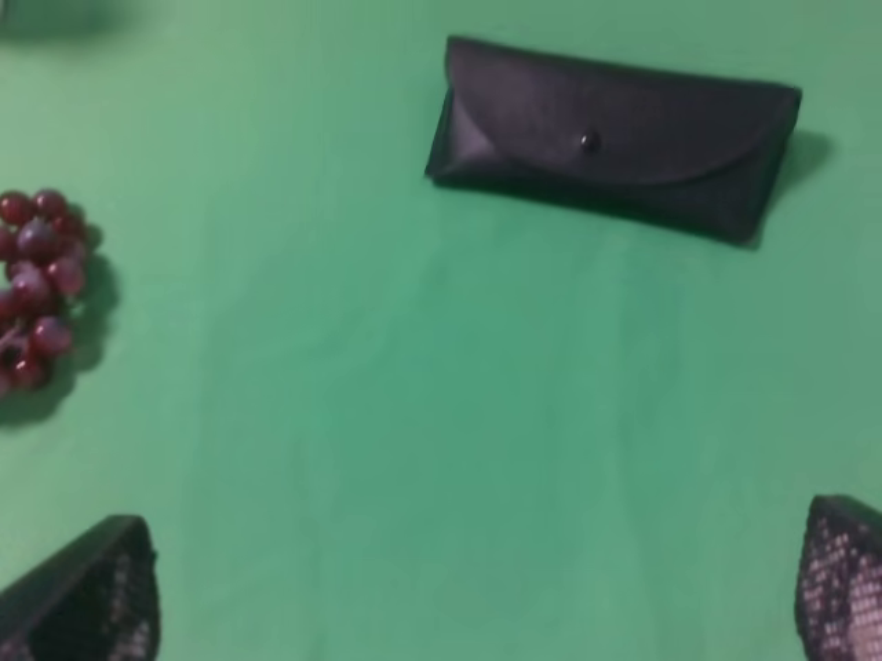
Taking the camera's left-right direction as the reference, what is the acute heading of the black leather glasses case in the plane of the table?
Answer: 18°.
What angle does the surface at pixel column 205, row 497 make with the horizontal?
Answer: 0°.
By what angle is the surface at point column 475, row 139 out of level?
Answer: 35°.
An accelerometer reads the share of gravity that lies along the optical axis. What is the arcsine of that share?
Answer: 62°.
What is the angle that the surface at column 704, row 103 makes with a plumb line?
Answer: 75°.
